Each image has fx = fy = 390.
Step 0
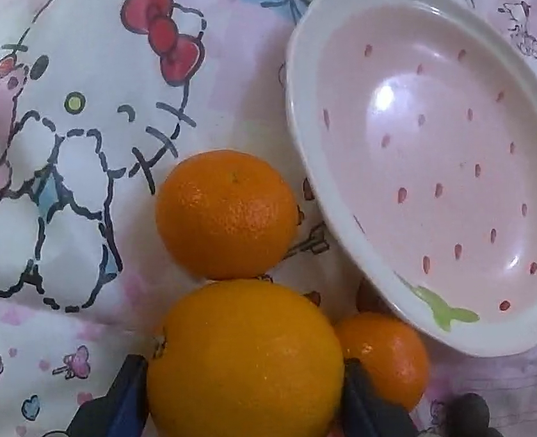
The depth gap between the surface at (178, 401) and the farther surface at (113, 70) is 3.7 centimeters.
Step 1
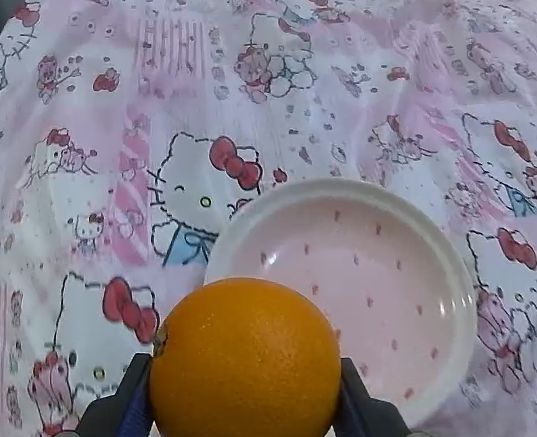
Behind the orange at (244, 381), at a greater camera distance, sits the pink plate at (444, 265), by 20.4 centimeters.
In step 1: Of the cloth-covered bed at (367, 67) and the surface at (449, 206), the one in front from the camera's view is the surface at (449, 206).
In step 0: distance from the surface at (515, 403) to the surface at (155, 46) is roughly 24.2 centimeters
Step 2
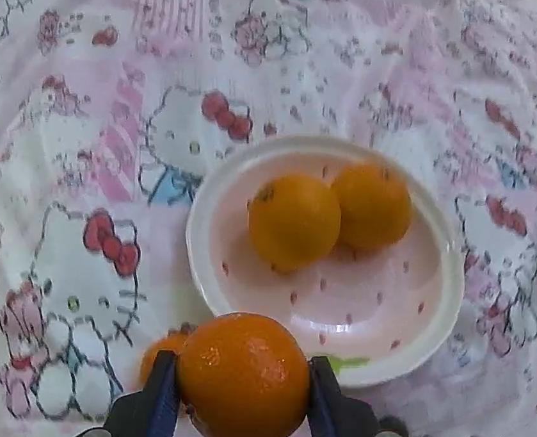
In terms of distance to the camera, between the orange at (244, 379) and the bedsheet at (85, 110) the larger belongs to the bedsheet.
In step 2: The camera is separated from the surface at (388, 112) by 36.9 centimeters.
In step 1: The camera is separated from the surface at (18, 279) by 25.2 centimeters.
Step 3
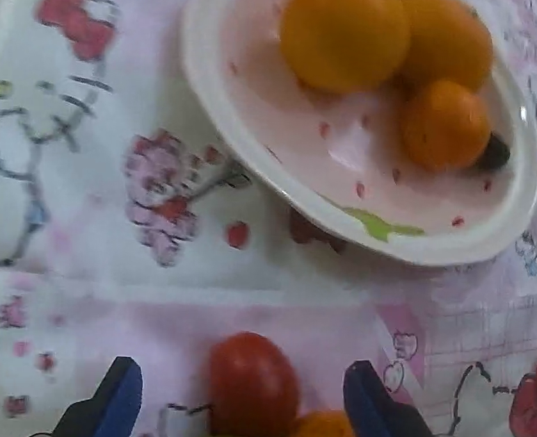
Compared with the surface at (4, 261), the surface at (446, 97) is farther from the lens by 4.5 centimeters.
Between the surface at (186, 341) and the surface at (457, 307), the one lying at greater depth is the surface at (457, 307).
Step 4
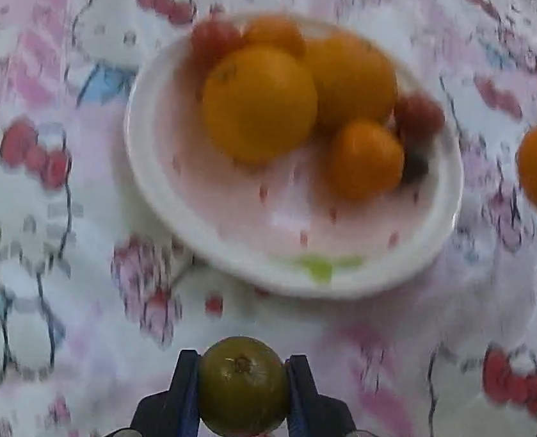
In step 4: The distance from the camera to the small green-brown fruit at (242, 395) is 9.8 centimeters.
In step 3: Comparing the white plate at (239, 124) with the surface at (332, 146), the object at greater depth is the surface at (332, 146).
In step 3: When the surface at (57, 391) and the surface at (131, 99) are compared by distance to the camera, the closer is the surface at (57, 391).
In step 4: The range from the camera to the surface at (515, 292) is 21.7 centimeters.
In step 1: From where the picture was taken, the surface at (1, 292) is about 25.3 centimeters away.
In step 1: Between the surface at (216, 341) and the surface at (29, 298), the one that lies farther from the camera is the surface at (29, 298).
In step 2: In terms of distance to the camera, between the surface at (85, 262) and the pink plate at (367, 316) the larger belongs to the pink plate at (367, 316).
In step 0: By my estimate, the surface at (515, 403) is 16.7 centimeters from the camera.
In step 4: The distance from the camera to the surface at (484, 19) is 32.2 centimeters.
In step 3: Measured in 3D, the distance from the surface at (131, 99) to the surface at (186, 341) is 9.9 centimeters.
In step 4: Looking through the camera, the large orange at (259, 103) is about 18.3 centimeters away.
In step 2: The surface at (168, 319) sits 23.0 centimeters from the camera.
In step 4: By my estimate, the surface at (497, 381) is 19.5 centimeters from the camera.
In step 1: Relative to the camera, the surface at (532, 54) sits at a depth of 51.5 centimeters.
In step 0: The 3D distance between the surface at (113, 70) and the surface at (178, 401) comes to 11.0 centimeters.
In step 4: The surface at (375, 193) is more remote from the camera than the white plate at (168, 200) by 2.7 centimeters.
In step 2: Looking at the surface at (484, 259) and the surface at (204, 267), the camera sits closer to the surface at (204, 267).
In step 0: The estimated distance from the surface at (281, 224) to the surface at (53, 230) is 7.2 centimeters.
